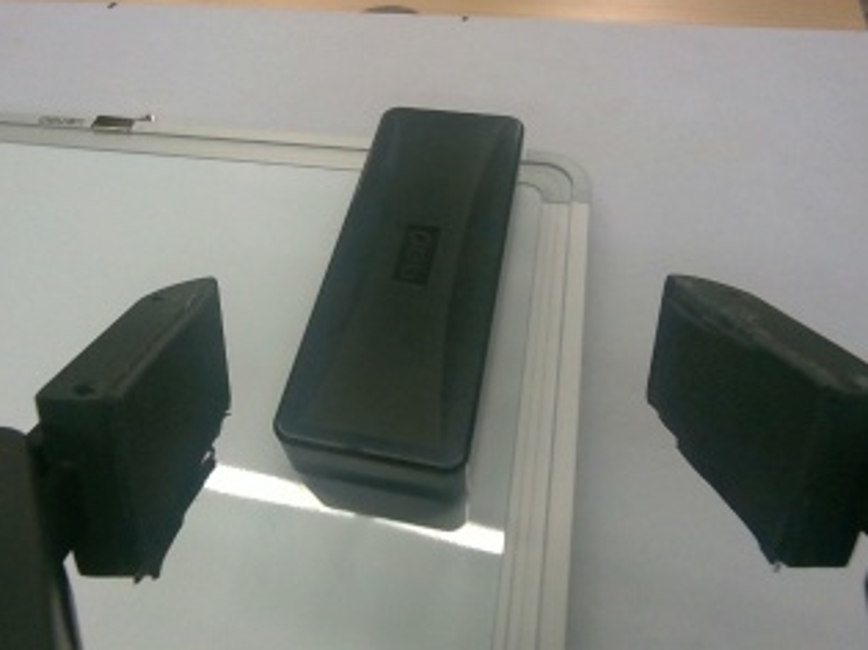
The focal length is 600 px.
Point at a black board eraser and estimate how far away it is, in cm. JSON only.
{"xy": [378, 406], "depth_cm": 15.1}
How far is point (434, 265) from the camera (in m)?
0.172
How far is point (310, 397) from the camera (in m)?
0.153
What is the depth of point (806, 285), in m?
0.205
